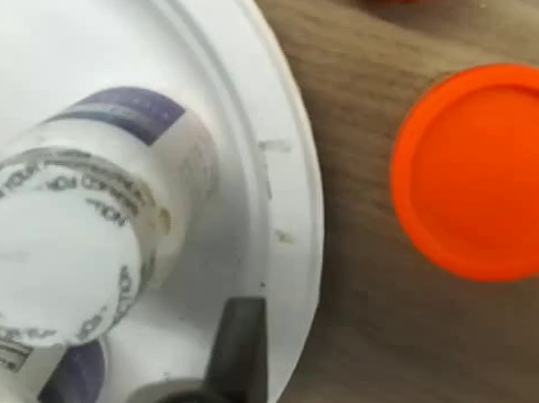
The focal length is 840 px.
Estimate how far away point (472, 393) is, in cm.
27.1
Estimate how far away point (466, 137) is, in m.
0.195
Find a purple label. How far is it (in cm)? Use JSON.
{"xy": [127, 107], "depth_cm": 20.8}
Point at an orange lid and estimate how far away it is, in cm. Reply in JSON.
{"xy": [500, 149], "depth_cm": 19.6}
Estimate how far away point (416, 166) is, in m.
0.197
